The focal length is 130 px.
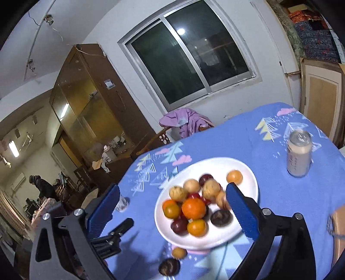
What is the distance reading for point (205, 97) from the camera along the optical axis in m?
1.30

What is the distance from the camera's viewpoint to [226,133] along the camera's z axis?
495mm

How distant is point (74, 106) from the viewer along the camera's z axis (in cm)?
127.5

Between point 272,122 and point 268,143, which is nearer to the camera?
point 268,143

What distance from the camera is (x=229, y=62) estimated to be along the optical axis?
1.10m

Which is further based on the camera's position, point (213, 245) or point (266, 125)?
point (266, 125)

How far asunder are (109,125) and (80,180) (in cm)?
115.0

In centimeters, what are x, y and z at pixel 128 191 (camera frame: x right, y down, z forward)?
(-20.1, 19.8, 54.4)

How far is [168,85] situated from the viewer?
1.45 metres

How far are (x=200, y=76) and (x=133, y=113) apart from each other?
2.778ft

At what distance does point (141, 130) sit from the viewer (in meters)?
1.47

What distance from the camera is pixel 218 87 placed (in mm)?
1272

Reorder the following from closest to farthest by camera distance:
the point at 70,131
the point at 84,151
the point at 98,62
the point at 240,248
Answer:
the point at 240,248 → the point at 98,62 → the point at 70,131 → the point at 84,151

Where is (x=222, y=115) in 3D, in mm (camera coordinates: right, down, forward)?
(524, -330, 1316)

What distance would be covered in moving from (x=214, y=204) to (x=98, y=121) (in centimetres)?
149.0

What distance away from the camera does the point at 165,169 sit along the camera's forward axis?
53.5 cm

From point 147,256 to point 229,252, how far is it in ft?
0.63

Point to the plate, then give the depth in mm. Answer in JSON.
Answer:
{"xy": [248, 172], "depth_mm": 266}
